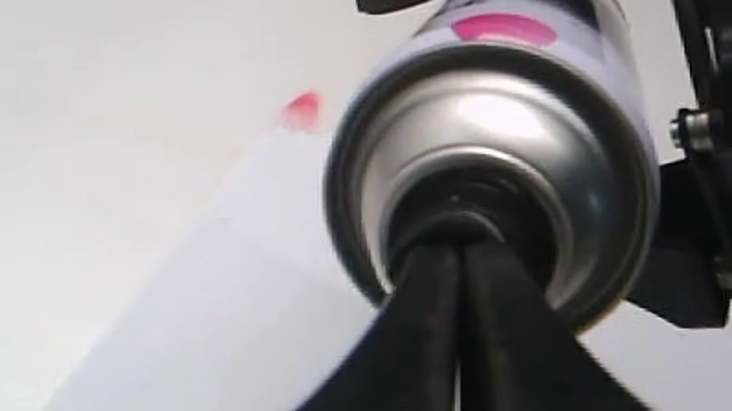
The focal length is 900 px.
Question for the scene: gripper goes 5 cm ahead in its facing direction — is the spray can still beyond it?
No.
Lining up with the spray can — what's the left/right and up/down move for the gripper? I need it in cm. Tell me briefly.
About 0.5 cm right and 1.6 cm up.
